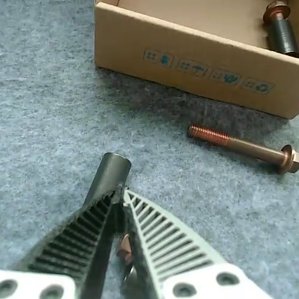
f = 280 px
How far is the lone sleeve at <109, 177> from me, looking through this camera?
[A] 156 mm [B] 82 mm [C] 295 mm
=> [A] 156 mm
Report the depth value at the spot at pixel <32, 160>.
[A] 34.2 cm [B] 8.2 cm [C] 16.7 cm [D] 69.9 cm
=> [C] 16.7 cm
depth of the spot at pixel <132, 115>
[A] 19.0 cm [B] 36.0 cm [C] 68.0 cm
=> [A] 19.0 cm
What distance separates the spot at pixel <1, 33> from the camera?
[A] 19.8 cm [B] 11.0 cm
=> [A] 19.8 cm
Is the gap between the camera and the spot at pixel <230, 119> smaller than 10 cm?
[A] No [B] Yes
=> [A] No
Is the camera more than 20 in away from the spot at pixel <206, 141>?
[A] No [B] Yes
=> [A] No
